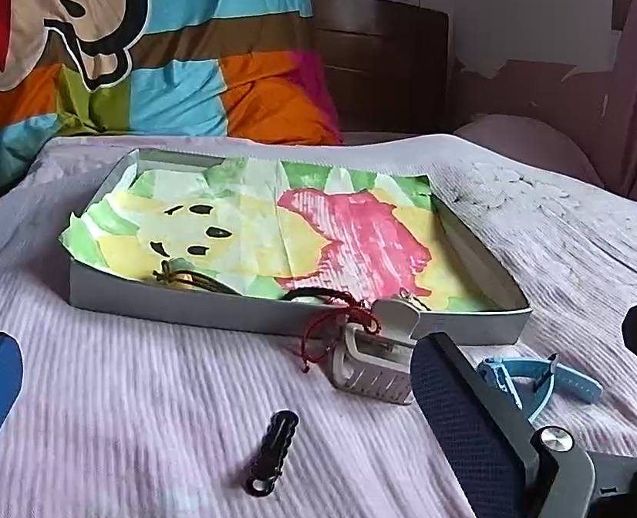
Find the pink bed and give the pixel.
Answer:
(133, 454)

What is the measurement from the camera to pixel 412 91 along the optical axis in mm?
1813

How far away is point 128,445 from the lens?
7.65 inches

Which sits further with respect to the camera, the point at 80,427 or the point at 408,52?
the point at 408,52

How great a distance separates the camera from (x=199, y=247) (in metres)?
0.385

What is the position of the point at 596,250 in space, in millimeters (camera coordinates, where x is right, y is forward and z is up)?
(318, 470, -1)

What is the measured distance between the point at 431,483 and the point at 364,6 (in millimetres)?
1767

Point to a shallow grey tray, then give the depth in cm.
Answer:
(287, 311), 29.5 cm

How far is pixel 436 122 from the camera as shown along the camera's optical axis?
189.6 centimetres

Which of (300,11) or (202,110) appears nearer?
(202,110)

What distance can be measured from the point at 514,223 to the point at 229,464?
435 mm

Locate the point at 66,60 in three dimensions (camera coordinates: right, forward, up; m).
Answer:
(-0.677, 1.081, 0.542)

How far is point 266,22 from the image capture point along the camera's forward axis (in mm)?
1398

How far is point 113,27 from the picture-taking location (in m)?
1.218

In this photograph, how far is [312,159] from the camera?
60.4cm

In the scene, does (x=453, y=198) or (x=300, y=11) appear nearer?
(x=453, y=198)

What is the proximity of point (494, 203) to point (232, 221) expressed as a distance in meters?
0.325

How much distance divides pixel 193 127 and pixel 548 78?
1150 millimetres

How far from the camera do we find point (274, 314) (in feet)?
0.970
